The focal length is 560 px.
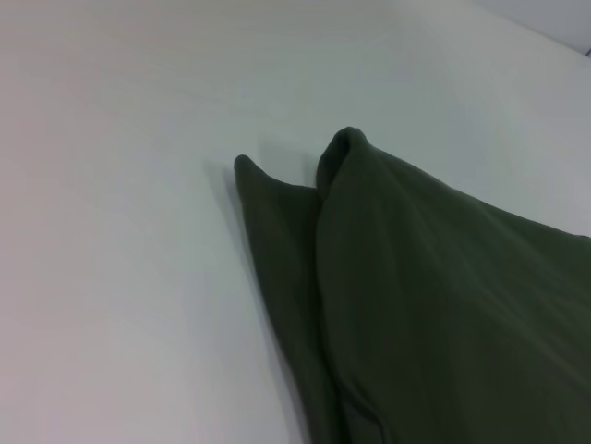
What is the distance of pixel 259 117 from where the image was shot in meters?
0.380

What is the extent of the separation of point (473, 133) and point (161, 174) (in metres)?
0.348

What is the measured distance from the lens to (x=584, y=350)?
0.292 metres

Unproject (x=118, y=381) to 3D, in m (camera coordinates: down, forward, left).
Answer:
(0.055, 0.198, 0.060)

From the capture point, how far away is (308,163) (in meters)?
0.365

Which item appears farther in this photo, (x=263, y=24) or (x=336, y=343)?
(x=263, y=24)

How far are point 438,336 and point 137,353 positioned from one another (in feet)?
0.419

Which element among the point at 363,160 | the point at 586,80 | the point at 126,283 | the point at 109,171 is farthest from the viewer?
the point at 586,80

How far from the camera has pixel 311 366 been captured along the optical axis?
0.762 feet

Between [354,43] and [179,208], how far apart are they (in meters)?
0.369

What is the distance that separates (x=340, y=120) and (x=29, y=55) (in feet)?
0.713

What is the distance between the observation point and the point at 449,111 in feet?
1.812

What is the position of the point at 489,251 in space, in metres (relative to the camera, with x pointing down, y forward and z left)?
(0.015, 0.324, -0.115)

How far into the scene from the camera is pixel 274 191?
30.8 centimetres

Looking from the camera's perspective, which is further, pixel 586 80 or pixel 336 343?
pixel 586 80

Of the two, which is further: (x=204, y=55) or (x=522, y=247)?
(x=204, y=55)

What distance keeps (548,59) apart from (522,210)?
1.938ft

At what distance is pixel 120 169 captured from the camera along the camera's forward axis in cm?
28.0

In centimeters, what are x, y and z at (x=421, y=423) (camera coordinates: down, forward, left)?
(7.7, 22.1, -5.2)

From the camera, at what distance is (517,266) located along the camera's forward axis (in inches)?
12.89

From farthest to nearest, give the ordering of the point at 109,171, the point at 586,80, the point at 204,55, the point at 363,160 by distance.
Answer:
1. the point at 586,80
2. the point at 204,55
3. the point at 363,160
4. the point at 109,171

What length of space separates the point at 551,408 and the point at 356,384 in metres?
0.084

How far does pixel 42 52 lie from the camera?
1.067ft
